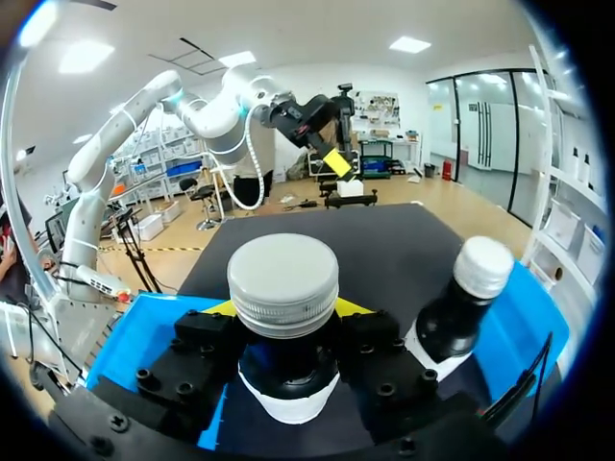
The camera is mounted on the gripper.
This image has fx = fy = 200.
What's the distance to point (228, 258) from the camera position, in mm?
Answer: 449 millimeters, roughly.
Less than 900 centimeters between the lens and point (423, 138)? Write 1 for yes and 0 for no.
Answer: 1
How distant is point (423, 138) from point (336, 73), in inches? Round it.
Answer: About 99 inches, straight-line.
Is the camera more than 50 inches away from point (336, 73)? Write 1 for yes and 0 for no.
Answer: 1
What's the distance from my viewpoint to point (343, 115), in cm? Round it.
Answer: Looks like 209 centimeters.
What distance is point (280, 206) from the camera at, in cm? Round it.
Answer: It's about 280 centimeters away.
